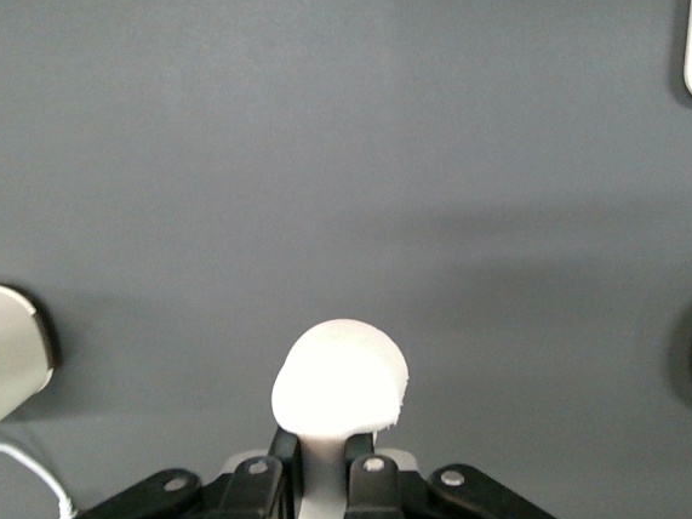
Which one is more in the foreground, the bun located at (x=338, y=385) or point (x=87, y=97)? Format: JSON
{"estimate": "bun located at (x=338, y=385)"}
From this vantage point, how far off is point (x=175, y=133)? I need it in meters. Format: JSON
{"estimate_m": 0.468}
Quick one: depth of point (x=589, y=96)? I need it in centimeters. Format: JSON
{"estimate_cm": 43.6}
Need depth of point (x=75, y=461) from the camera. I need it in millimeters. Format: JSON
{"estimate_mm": 592}
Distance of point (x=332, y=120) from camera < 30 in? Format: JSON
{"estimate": true}
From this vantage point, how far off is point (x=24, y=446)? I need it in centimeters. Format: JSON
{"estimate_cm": 58.9}
